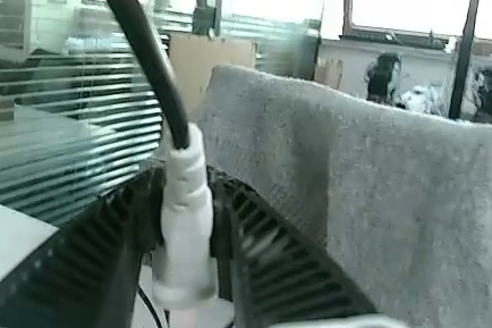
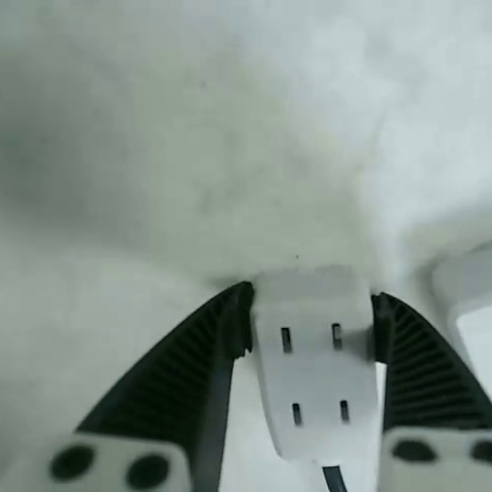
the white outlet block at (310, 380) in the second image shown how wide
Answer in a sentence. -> The physical width of the white outlet block at (310, 380) in the second image shown comes out to 31 millimetres.
